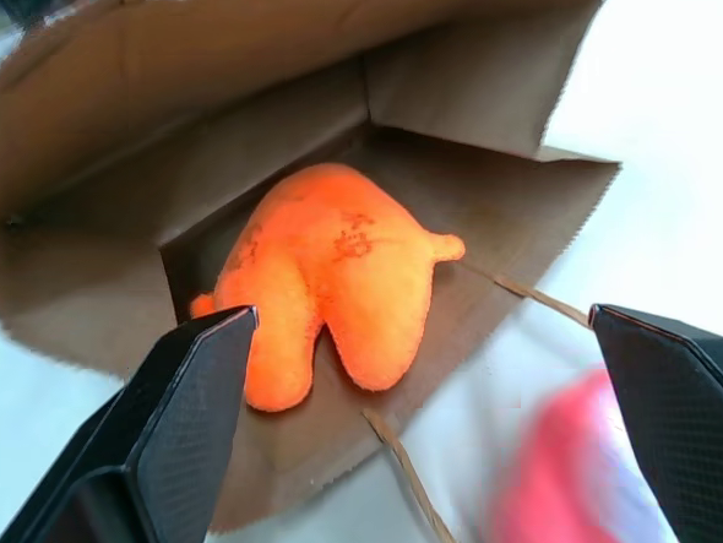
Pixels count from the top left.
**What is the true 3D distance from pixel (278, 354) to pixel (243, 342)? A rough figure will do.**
8 centimetres

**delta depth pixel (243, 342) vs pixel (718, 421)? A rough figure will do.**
3 centimetres

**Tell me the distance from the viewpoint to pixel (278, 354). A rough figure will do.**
17 centimetres

